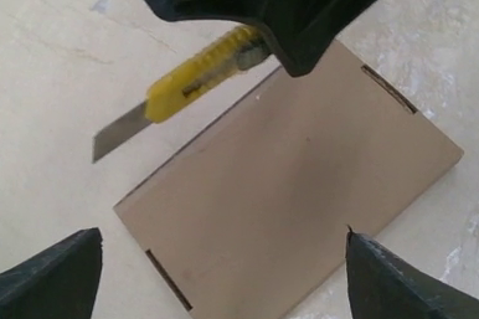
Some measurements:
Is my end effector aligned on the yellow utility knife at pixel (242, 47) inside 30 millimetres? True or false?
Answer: True
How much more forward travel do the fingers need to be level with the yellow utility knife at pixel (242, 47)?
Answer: Something like 8.7 centimetres.
